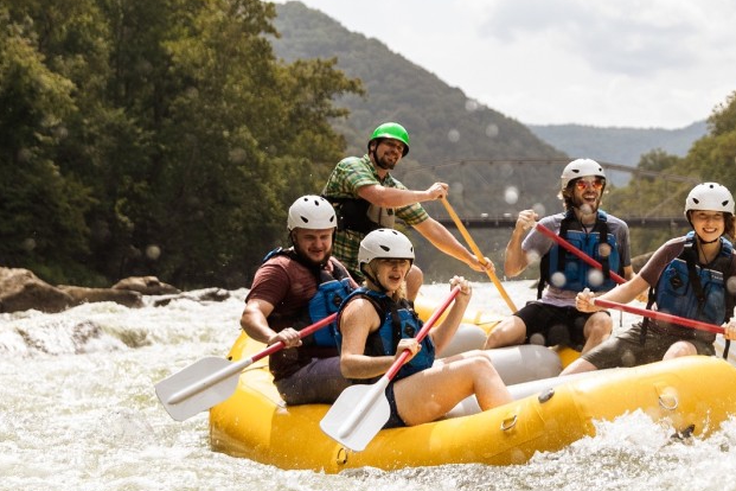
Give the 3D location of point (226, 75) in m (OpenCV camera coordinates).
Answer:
(-4.17, -5.09, 33.76)

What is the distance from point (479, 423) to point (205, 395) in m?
1.59

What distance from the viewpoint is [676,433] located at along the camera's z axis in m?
4.66

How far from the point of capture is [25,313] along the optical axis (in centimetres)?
1631

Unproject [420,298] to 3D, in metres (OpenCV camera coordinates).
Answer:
(0.39, 0.39, 8.19)

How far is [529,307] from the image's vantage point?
6.38 m

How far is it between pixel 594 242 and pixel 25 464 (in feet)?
10.7

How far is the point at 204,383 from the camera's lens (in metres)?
5.60

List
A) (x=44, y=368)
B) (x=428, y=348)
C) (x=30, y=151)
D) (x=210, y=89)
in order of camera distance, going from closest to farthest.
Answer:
(x=428, y=348) → (x=44, y=368) → (x=30, y=151) → (x=210, y=89)

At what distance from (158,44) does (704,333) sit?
3011 cm

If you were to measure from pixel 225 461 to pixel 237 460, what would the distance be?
6 centimetres

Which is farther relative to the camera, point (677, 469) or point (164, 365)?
point (164, 365)

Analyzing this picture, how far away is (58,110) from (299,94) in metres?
10.2

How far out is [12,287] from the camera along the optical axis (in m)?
17.4

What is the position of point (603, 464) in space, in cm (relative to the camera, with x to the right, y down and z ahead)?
(96, 89, 443)

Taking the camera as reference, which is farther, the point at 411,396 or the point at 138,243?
the point at 138,243

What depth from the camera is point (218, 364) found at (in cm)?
589

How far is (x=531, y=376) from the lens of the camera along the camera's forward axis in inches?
236

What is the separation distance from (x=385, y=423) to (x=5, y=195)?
24.0 meters

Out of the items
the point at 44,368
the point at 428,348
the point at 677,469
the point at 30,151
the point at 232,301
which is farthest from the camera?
the point at 30,151

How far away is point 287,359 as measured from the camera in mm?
5611

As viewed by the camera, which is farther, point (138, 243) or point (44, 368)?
point (138, 243)

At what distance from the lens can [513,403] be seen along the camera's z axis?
474 centimetres
